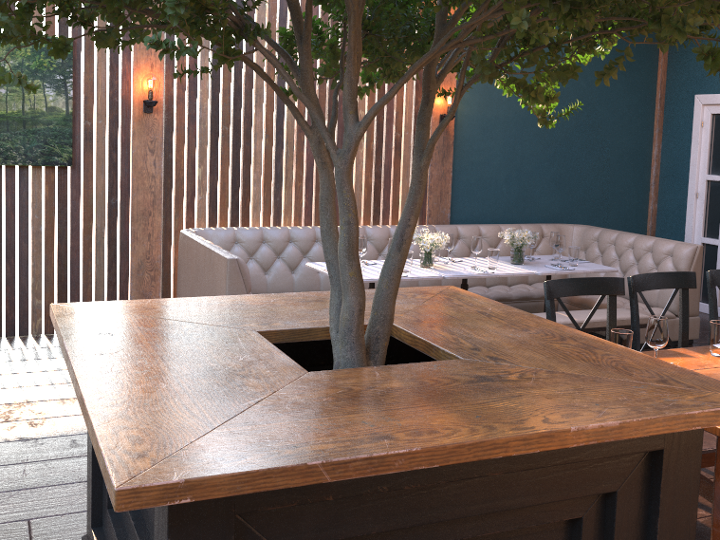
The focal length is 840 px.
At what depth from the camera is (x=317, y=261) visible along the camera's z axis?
23.8 ft

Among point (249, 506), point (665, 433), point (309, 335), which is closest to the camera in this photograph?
point (249, 506)

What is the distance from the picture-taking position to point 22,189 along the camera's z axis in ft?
21.2

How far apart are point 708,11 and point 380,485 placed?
146 cm

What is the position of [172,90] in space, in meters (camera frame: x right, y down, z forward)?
(-1.54, -1.47, 6.80)

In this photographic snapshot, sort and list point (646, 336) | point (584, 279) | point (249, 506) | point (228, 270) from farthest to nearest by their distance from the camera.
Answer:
point (228, 270), point (584, 279), point (646, 336), point (249, 506)

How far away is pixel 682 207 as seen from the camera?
877cm

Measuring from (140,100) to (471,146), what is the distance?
10.4 ft

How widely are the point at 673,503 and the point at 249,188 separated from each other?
17.4 ft

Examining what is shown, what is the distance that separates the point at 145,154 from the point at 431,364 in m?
4.82

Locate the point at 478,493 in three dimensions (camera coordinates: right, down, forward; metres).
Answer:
(0.30, 0.57, 2.19)

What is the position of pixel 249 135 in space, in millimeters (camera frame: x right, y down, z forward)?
(-944, -1155, 7131)

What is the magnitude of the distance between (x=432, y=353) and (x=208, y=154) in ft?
15.3

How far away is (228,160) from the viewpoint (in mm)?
7090

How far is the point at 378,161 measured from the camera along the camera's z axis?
25.1 feet

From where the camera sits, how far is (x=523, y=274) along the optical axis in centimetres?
646

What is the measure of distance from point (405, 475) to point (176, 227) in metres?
5.30

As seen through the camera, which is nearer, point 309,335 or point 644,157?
point 309,335

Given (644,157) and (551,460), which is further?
(644,157)

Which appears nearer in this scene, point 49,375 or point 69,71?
point 49,375

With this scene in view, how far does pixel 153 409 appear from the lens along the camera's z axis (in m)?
2.08

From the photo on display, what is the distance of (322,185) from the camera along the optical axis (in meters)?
2.80

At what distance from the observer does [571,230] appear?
8400mm
